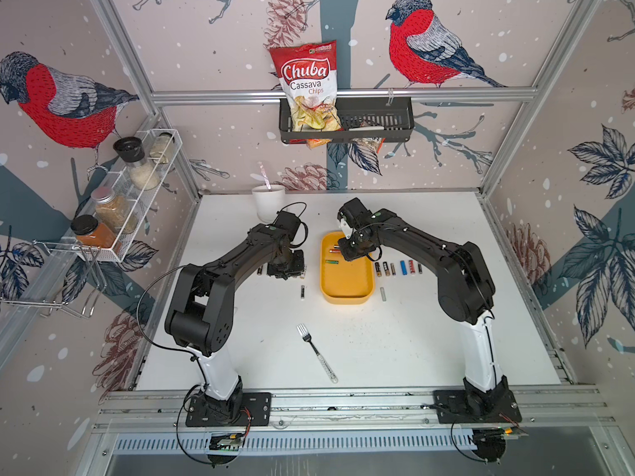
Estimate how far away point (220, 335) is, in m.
0.49
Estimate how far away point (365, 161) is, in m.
1.21
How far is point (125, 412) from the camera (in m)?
0.76
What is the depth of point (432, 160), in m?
1.21
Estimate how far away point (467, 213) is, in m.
1.18
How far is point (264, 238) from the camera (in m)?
0.66
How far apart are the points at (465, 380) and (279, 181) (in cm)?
91.6
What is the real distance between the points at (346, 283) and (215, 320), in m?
0.54
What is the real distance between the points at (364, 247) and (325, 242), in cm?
20.3
